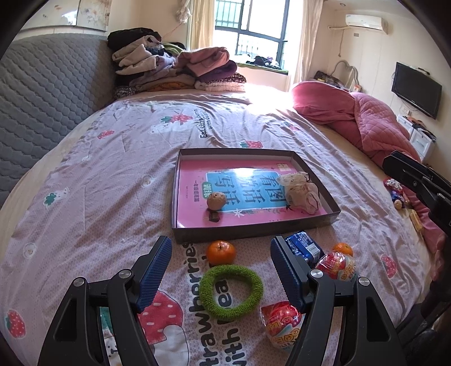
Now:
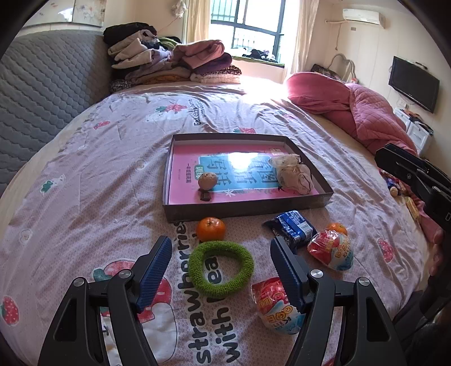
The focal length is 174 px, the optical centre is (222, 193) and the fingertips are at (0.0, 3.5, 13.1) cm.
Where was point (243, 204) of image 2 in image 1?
[253, 227]
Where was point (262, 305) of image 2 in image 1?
[271, 327]
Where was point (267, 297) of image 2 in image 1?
[276, 320]
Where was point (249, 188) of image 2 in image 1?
[257, 208]
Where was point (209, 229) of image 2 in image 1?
[219, 253]
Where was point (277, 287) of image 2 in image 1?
[286, 311]
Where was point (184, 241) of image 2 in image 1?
[194, 264]
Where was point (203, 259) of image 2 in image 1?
[213, 283]
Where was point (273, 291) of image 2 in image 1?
[282, 316]
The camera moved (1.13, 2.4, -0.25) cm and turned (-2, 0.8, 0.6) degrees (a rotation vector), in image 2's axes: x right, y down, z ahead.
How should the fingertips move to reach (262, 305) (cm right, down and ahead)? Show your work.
Match in image 1: (271, 327)
Lens distortion: too large to triangulate
Depth by eye ~ 14.5 cm
Right of the camera ~ 3.9 cm
Down from the camera ~ 11.2 cm
From the fingertips = (right, down, depth) - fingertips = (3.9, 11.2, 14.5) - (0.0, 3.5, 13.1) = (3.9, 7.7, 1.4) cm
Would the fingertips close on that exact spot? no
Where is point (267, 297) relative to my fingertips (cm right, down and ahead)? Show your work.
Match in image 1: (276, 320)
Lens distortion: too large to triangulate
Depth by eye ~ 14.7 cm
Right of the camera ~ 4.4 cm
Down from the camera ~ 10.4 cm
From the fingertips = (right, down, depth) - fingertips = (4.4, 10.4, 14.7) - (0.0, 3.5, 13.1) = (4.4, 6.9, 1.6) cm
Would the fingertips close on that exact spot? no
